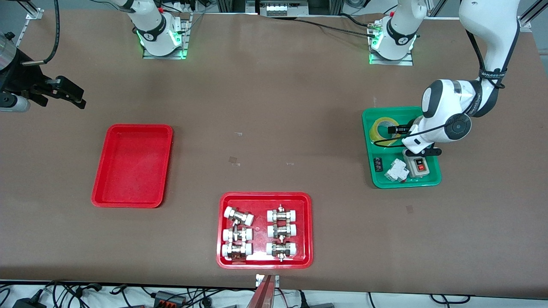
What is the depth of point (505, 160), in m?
1.108
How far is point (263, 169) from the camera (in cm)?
109.9
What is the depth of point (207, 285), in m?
0.964
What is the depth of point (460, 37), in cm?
130.8
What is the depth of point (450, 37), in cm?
130.3
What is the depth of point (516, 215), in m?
1.037
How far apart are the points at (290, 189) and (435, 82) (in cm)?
58.9
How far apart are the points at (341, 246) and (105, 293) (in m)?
0.836
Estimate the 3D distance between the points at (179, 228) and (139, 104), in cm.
56.2
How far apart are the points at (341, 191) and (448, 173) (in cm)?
42.7
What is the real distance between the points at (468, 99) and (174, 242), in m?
1.030
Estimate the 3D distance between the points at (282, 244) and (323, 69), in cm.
76.7
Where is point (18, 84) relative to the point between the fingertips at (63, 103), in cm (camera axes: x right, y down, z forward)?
1.9, -1.1, -13.8
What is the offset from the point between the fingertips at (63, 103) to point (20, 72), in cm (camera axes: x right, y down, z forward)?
3.3, -3.0, -14.9
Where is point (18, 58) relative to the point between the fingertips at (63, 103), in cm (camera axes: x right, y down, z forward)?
2.6, -5.7, -14.5
